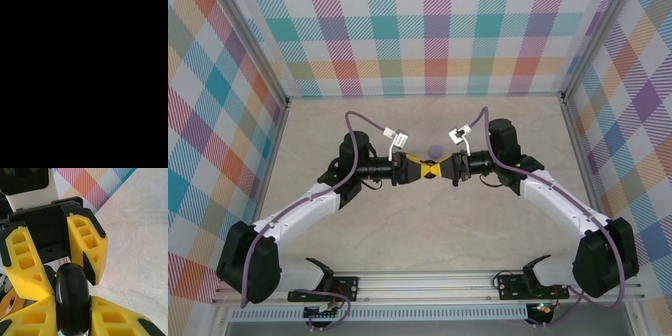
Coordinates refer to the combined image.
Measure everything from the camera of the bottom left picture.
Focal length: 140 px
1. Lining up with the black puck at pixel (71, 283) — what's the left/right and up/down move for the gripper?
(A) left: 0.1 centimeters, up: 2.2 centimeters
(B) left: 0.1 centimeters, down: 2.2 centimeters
A
